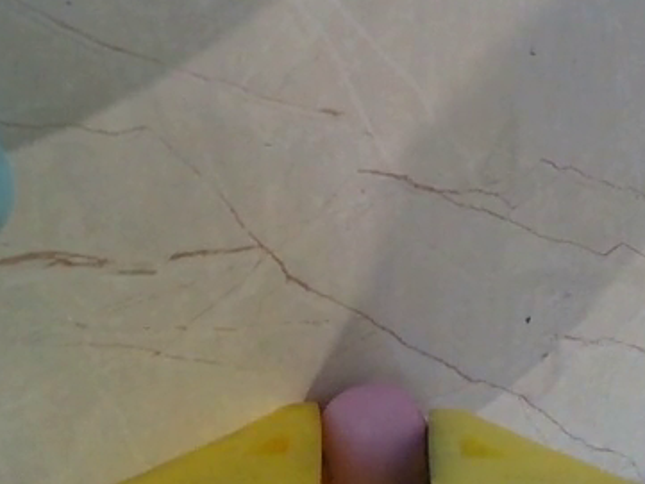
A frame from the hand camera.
What's the depth of the spot at pixel (208, 270) in this frame in centimetres? Return JSON. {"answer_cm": 8.0}
The spot at pixel (544, 143) is how far from the camera in centimetres? Return JSON. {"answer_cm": 9.4}
Could you check which is nearer to the camera, the spot at pixel (642, 100) or the spot at pixel (142, 245)? Return JSON. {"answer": "spot at pixel (142, 245)"}
Depth check: is the spot at pixel (136, 179) in front of the spot at pixel (608, 86) from the camera's point of view? Return JSON. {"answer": true}
How far away from the viewer does the spot at pixel (442, 43) sit in centimetres? Return JSON. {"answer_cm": 8.0}
Judging from the image, how far is the spot at pixel (142, 245) from the spot at pixel (208, 270) in centimetres? Return JSON. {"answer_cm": 0.8}
What is the Euclidean distance between the spot at pixel (136, 179) and the spot at pixel (442, 43) in centimetres? Return JSON. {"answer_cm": 3.8}
